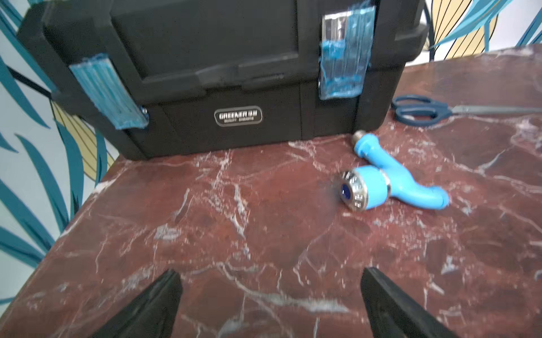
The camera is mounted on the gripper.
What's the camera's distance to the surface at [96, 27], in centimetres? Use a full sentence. From the viewpoint of this photo, the surface at [96, 27] is 17.3 centimetres away.
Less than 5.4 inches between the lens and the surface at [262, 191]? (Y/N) N
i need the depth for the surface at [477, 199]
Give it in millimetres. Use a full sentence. From the lens, the surface at [477, 199] is about 182 millimetres away.
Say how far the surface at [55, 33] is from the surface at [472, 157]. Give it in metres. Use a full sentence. Taking depth into account, the surface at [55, 33] and the surface at [472, 157] are 0.448 metres apart.
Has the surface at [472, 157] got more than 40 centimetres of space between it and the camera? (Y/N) N
